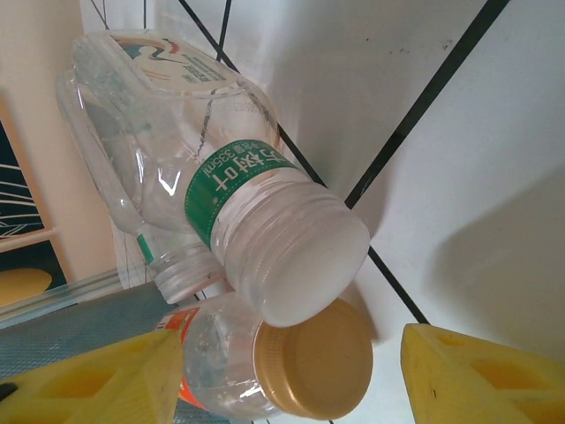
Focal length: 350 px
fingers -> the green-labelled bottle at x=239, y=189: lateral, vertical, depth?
Left: 1.4 centimetres, up: 3.4 centimetres, forward: 2.5 centimetres.
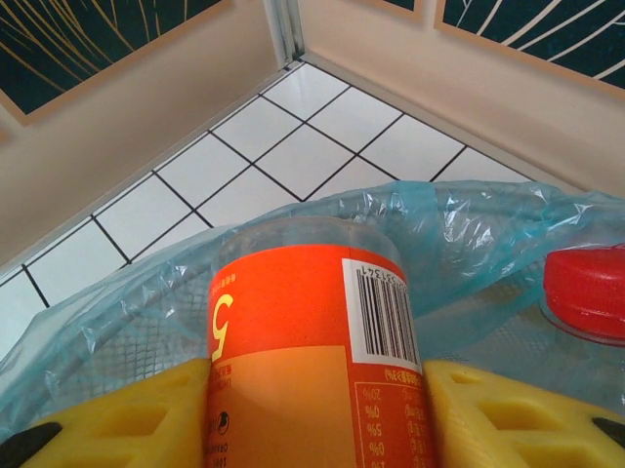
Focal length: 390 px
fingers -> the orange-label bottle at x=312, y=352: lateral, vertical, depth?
Left: 0.2 centimetres, up: 1.7 centimetres, back: 0.9 centimetres.
